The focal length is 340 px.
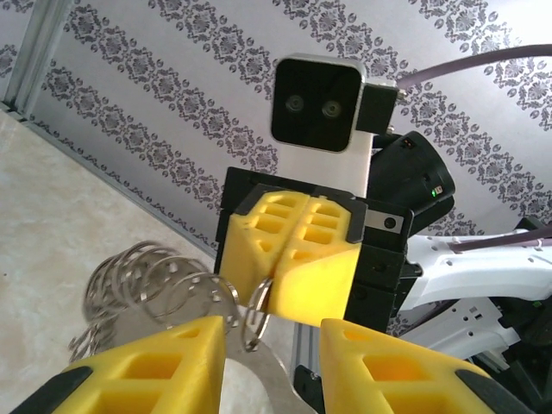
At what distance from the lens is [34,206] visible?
520 mm

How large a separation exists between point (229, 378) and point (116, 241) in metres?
0.29

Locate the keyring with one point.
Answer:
(155, 285)

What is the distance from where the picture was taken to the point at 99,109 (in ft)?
2.30

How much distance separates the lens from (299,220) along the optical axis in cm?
13.4

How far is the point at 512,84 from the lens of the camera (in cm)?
58.1

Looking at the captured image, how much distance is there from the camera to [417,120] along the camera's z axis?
625mm

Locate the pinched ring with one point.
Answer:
(253, 314)

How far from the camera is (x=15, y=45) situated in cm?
62.2

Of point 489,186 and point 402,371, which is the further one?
point 489,186

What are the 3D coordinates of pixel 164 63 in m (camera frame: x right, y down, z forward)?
(-0.203, -0.281, 0.646)

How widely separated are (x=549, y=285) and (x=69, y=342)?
0.54 metres

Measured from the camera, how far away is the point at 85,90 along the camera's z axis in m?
0.69

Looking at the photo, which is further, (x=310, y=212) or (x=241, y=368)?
(x=241, y=368)

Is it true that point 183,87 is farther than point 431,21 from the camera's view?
Yes

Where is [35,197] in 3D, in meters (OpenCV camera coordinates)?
(-0.373, -0.020, 0.534)

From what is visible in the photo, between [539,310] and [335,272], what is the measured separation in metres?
0.38

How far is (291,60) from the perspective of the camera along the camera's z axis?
0.508 feet

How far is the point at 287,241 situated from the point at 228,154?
604 mm
